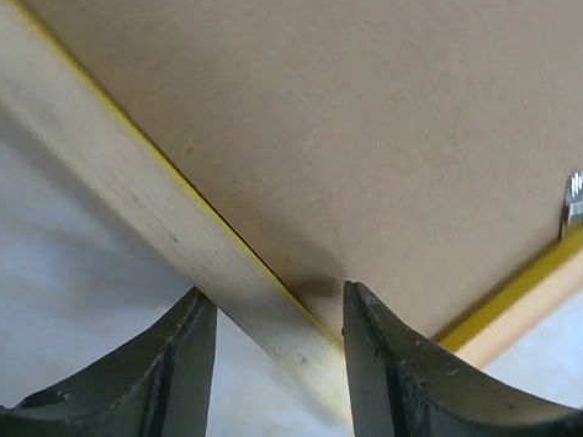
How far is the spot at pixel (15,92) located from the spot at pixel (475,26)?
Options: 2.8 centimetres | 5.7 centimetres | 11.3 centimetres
11.3 centimetres
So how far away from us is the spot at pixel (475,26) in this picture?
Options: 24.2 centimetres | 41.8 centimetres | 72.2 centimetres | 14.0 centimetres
14.0 centimetres
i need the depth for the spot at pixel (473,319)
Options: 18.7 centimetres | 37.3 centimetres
18.7 centimetres
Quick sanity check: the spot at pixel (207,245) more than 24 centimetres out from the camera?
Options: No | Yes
No
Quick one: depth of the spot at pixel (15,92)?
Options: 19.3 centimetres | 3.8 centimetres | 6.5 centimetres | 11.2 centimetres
11.2 centimetres
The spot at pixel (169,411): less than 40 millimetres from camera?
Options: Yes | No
No
